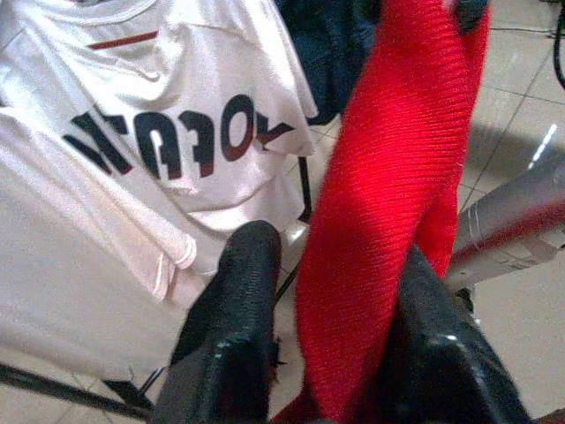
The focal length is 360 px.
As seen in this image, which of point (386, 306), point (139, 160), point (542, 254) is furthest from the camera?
point (139, 160)

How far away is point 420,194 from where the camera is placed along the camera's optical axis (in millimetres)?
62

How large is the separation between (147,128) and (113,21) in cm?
13.0

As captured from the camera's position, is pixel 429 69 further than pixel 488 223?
No

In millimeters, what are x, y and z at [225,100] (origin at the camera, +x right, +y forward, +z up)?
(-80, 492, 154)

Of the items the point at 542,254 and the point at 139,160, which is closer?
the point at 542,254

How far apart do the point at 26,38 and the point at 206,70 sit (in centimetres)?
20.3

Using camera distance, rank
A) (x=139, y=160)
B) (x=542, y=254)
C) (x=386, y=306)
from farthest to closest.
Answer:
(x=139, y=160) → (x=542, y=254) → (x=386, y=306)

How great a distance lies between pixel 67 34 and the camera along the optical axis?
41.7cm

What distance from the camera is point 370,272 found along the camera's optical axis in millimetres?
60

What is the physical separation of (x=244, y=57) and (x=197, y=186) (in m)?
0.20

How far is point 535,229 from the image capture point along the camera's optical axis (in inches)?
13.29

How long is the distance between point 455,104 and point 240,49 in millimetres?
448

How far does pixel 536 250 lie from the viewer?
0.35 m

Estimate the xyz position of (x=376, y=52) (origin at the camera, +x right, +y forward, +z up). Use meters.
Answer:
(0.017, 0.065, 0.029)

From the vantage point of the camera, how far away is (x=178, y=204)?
0.58m

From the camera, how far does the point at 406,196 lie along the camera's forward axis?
6.1 cm

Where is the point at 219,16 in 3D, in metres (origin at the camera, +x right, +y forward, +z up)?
(-0.077, 0.424, 0.234)

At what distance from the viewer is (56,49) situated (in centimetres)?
42.1

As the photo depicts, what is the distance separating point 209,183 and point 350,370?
52.0cm

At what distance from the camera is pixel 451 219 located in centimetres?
9.4

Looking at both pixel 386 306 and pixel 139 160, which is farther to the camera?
pixel 139 160

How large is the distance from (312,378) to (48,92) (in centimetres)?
52.2
